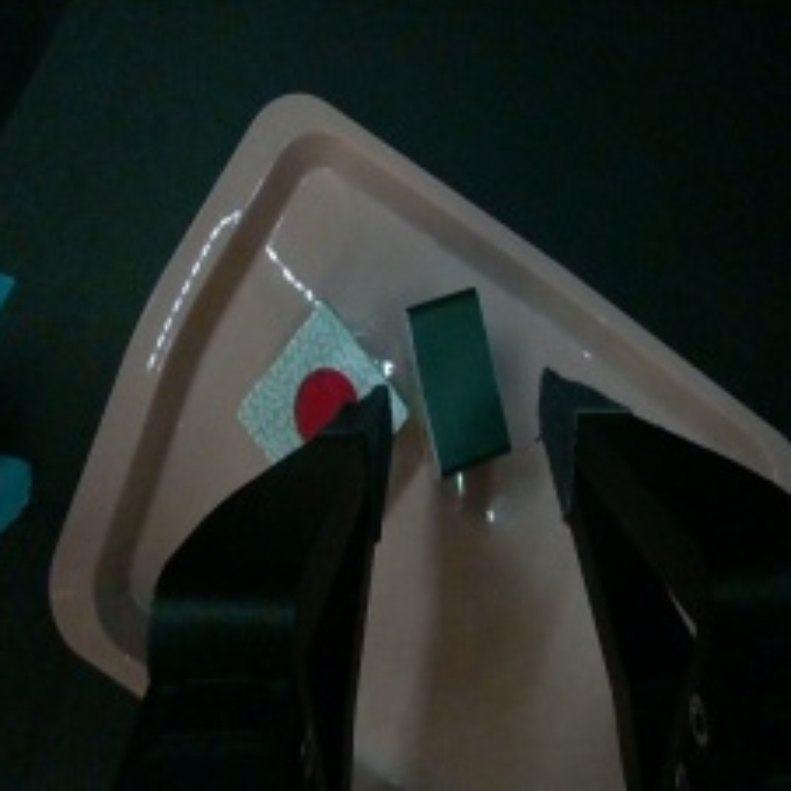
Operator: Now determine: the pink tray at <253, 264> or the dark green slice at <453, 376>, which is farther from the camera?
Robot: the pink tray
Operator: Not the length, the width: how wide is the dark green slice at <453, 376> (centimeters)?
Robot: approximately 2.0 cm
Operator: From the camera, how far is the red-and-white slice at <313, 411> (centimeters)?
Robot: approximately 16.0 cm
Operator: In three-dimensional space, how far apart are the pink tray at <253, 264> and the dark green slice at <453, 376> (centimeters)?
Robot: approximately 7.8 cm
